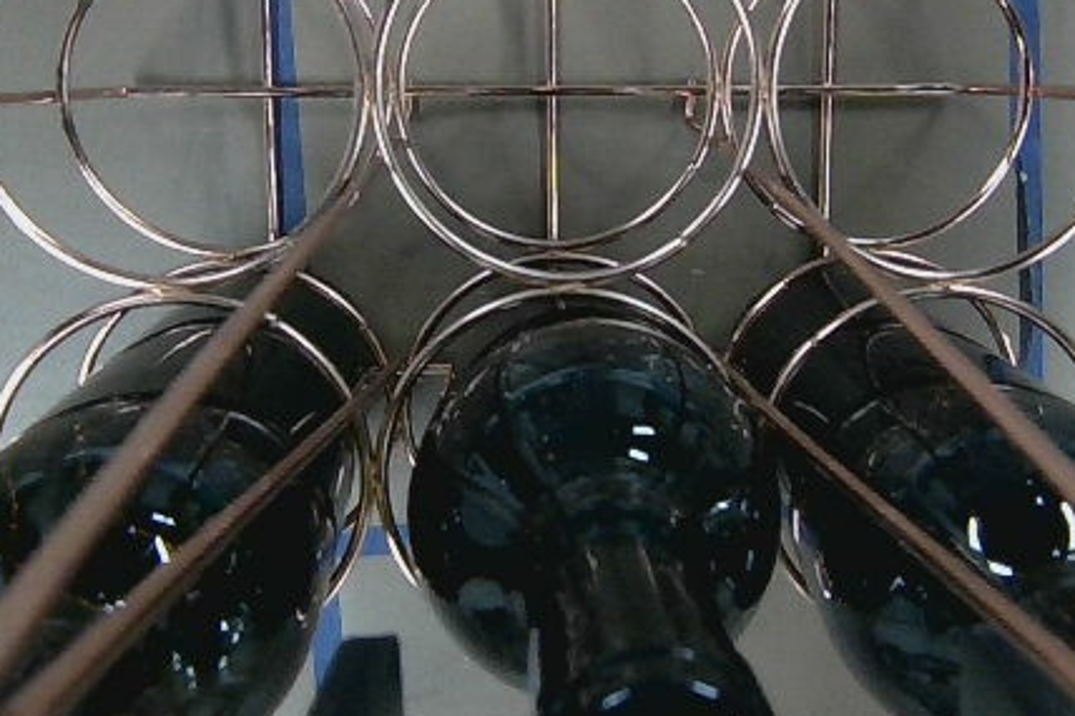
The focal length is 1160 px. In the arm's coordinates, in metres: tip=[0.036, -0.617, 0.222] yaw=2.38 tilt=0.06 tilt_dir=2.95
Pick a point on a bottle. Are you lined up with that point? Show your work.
Bottle: at (219, 661)
Spot straight below the gripper: (679, 678)
Gap right in the image ≈ -0.074 m
Gap up in the image ≈ -0.014 m
Image right, in the arm's axes = (cos(yaw), sin(yaw)) = (cos(2.38), sin(2.38)) = (-0.724, 0.690)
Image up, in the arm's axes = (-sin(yaw), cos(yaw)) = (-0.690, -0.724)
Move = gap right × image right + gap up × image up = -0.074 × (-0.724, 0.690) + (-0.014) × (-0.690, -0.724) = (0.063, -0.041) m
Goal = tip + move = (0.036, -0.617) + (0.063, -0.041) = (0.099, -0.658) m
Distance to move = √(0.063² + (-0.041)²) = 0.075 m
Lined up (within 0.02 m)? 0.075 ≥ 0.02, so no
